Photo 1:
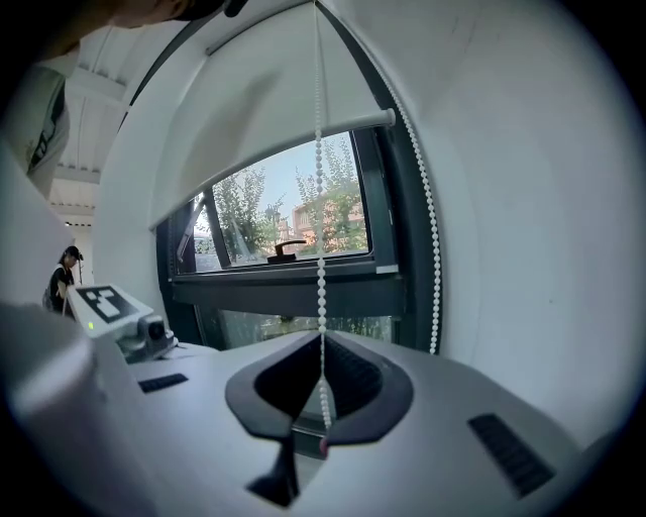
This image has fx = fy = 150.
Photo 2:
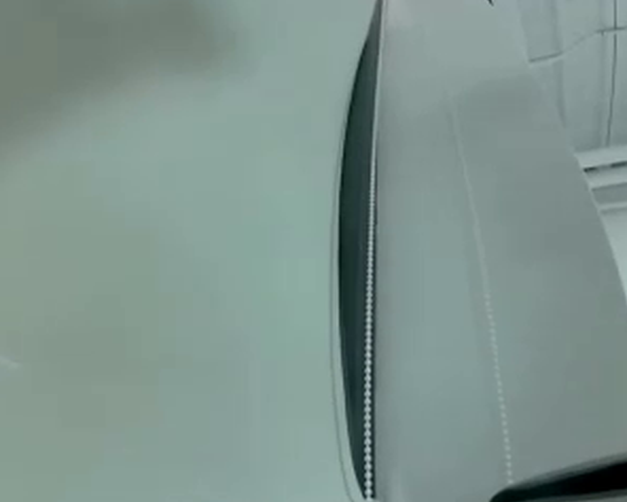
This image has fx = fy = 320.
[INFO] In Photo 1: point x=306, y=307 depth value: 26.8 centimeters
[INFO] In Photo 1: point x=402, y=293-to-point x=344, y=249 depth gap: 25.7 centimeters
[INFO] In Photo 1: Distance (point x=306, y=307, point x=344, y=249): 25.7 centimeters
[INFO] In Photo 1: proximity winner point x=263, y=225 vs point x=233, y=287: point x=233, y=287
